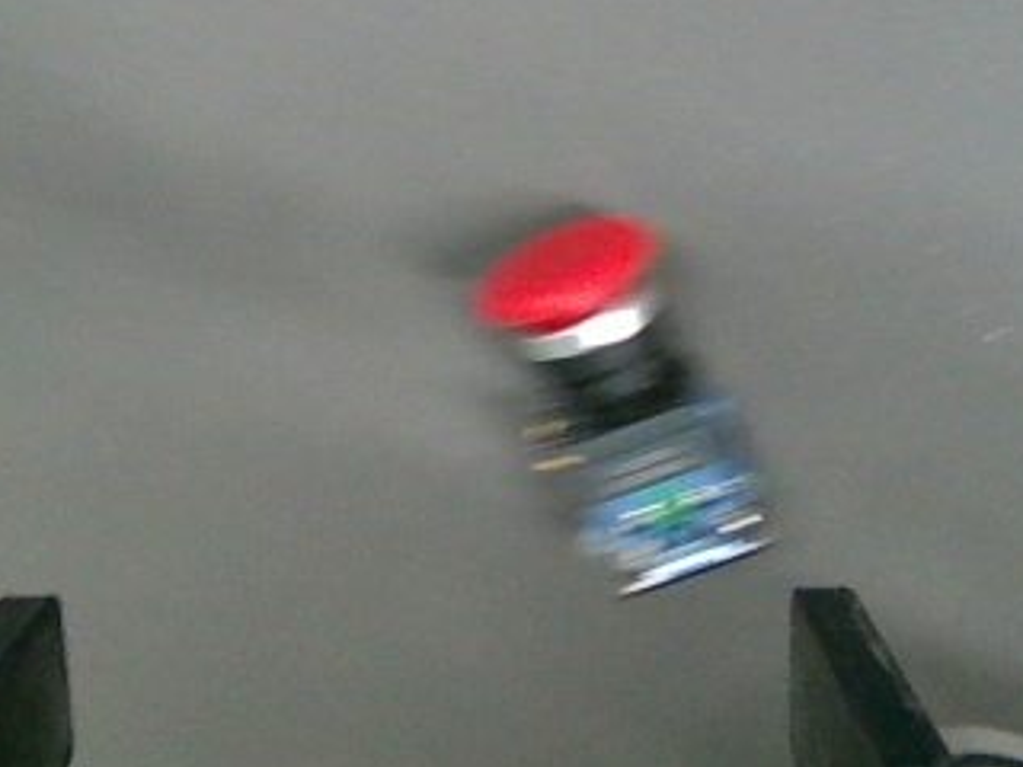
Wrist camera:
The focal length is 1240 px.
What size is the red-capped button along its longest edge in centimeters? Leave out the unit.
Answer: 4.1
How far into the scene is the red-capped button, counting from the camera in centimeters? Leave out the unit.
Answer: 25.8
